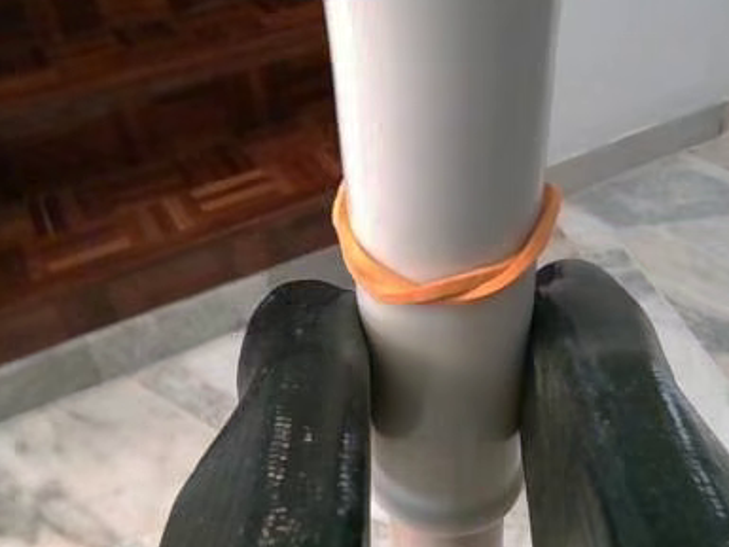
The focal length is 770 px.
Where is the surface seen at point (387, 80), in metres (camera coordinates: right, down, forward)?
(0.002, -0.017, 0.066)

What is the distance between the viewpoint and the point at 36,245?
1.166m

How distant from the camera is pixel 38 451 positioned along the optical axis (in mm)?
1085

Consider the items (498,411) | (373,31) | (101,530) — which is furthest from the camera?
(101,530)

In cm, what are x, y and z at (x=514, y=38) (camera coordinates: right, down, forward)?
(1.3, -2.0, 6.5)

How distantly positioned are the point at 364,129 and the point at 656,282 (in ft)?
4.205

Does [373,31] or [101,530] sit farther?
[101,530]

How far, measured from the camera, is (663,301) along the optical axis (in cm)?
121.8

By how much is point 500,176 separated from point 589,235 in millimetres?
1364

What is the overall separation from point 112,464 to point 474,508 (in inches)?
40.82

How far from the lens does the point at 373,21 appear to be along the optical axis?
6.4 centimetres

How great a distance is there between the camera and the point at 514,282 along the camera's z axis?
79mm

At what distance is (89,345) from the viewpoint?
114.2 cm

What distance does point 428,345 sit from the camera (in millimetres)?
82

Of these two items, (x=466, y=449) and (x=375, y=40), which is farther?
(x=466, y=449)

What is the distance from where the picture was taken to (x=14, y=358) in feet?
3.591

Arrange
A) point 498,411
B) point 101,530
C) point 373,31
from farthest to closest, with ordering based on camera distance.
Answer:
point 101,530 → point 498,411 → point 373,31

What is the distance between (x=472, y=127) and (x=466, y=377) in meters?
0.030

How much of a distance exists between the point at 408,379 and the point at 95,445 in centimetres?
109.1

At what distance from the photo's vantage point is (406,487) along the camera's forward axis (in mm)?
99

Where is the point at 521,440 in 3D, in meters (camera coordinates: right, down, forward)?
(0.019, 0.021, 0.095)
